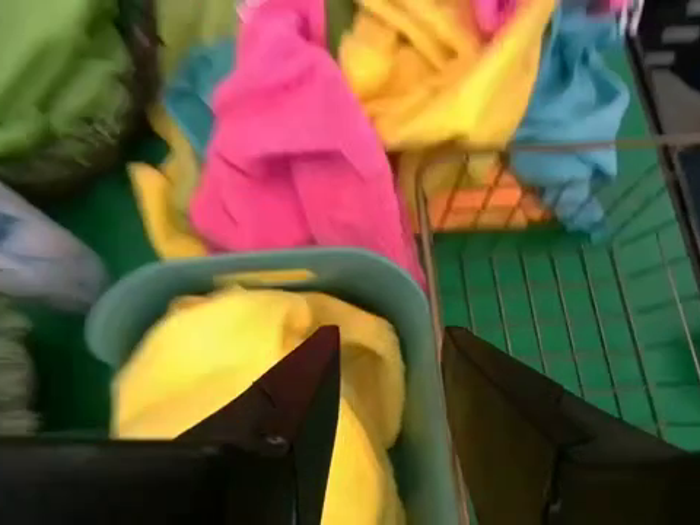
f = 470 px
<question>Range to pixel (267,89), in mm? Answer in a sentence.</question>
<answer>In camera coordinates, pixel (267,89) has a depth of 315 mm.</answer>
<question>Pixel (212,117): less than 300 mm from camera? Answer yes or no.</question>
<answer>no</answer>
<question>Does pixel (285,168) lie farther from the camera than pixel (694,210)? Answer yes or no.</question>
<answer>no</answer>
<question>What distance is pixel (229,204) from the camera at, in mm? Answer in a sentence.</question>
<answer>Along the camera's viewing axis, pixel (229,204) is 335 mm out.</answer>
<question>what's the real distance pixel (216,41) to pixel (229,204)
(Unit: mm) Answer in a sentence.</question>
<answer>In the real scene, pixel (216,41) and pixel (229,204) are separated by 147 mm, point to point.</answer>
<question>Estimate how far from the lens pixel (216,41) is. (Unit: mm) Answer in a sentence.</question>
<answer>As far as I can tell, pixel (216,41) is 379 mm from the camera.</answer>
